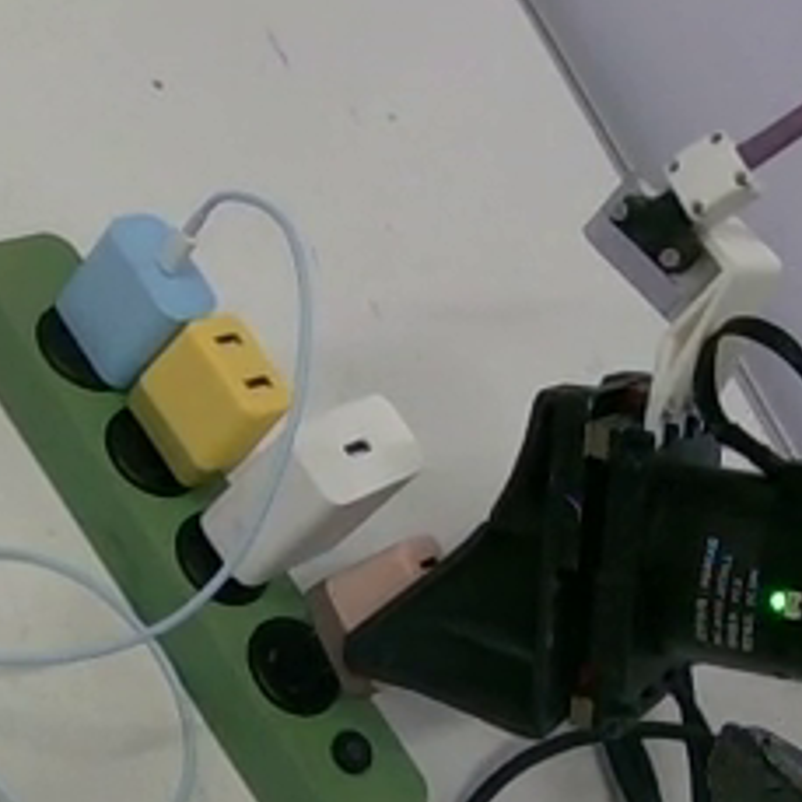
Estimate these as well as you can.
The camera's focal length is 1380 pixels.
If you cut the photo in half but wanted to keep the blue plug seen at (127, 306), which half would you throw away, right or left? Right
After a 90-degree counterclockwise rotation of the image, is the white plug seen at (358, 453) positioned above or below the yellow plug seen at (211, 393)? Above
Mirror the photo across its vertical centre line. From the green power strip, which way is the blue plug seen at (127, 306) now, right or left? Right
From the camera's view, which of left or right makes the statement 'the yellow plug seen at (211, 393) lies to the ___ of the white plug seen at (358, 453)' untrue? Right
